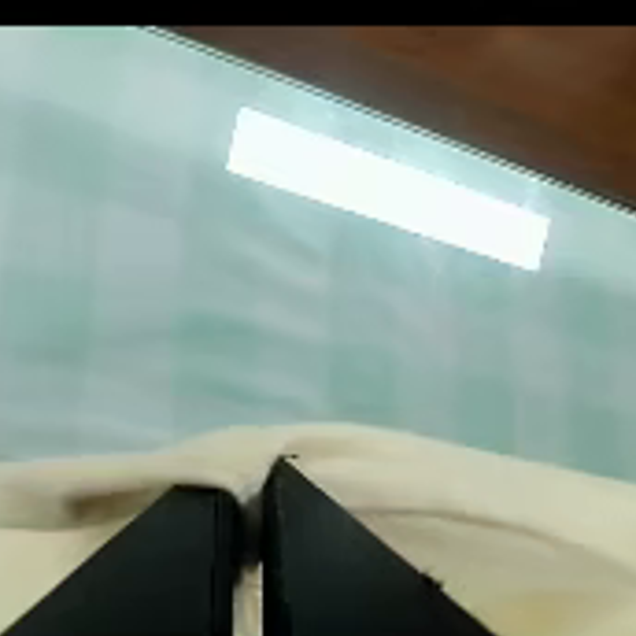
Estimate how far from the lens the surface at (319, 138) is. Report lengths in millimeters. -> 463
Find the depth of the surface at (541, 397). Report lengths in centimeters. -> 49.2
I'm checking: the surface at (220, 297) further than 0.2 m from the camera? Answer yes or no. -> Yes.
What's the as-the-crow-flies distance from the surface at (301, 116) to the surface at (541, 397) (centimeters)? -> 19.9
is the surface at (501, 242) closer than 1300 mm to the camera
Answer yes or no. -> Yes.
